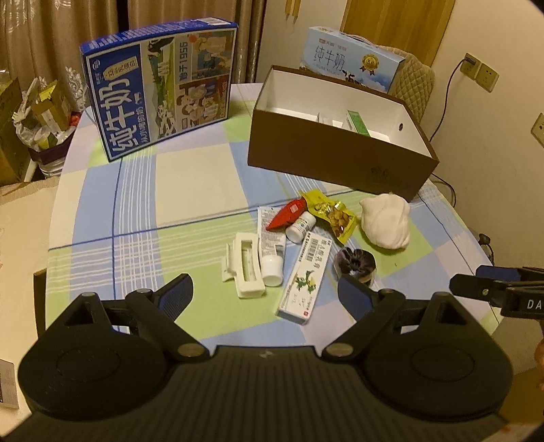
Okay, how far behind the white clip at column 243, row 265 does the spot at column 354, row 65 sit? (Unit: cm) 26
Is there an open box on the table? Yes, there is an open box on the table.
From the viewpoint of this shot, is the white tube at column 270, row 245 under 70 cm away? Yes.
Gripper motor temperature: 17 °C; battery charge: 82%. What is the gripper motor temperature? 17 °C.
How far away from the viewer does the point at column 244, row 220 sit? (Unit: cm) 39
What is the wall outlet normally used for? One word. Power.
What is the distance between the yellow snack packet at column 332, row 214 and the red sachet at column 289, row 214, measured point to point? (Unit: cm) 8
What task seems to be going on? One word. Sorting.
